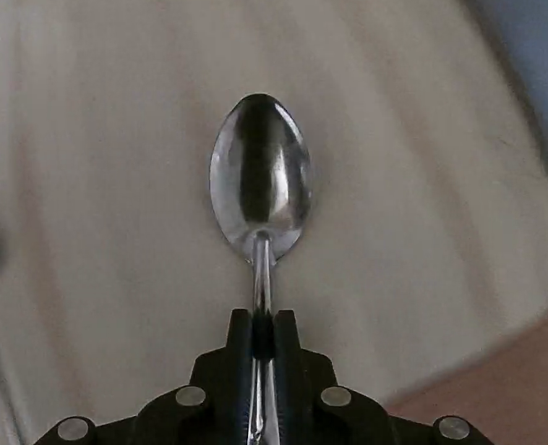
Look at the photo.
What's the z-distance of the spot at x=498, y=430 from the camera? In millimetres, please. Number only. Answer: 121
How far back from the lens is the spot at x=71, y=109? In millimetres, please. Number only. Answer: 147
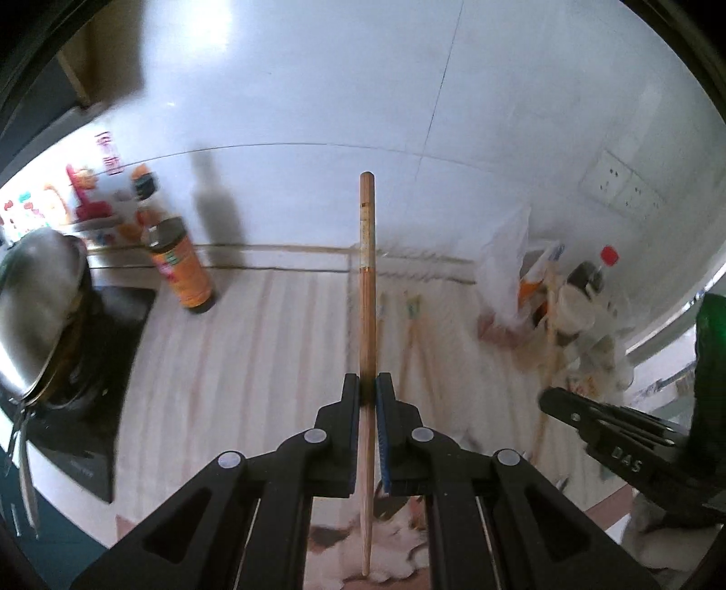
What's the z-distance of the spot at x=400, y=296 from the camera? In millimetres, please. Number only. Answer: 467
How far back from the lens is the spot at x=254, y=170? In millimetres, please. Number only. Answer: 317
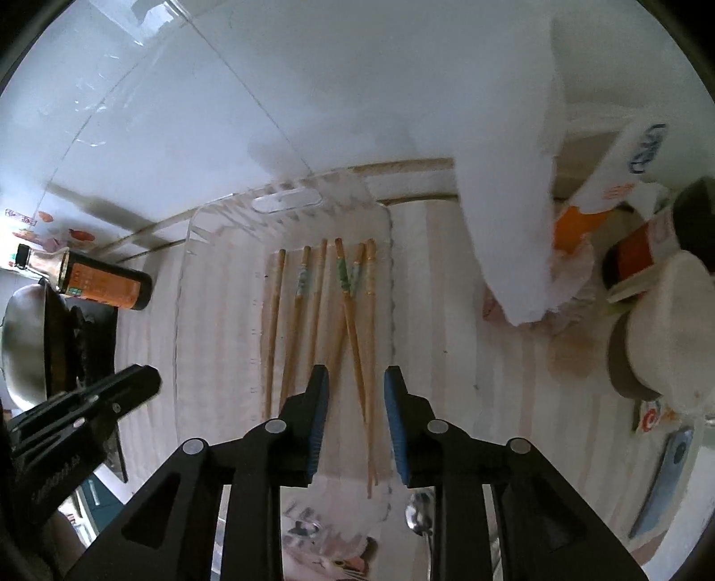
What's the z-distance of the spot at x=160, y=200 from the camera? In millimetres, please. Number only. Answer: 251
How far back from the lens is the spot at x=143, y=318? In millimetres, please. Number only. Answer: 340
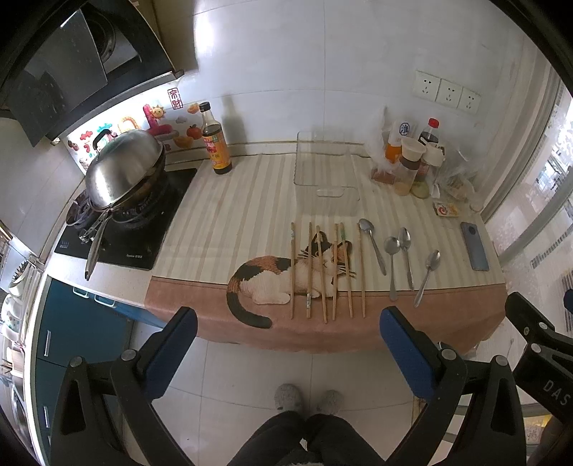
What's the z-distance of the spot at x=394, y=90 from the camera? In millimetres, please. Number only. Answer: 467
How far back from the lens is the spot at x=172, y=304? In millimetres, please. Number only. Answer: 437
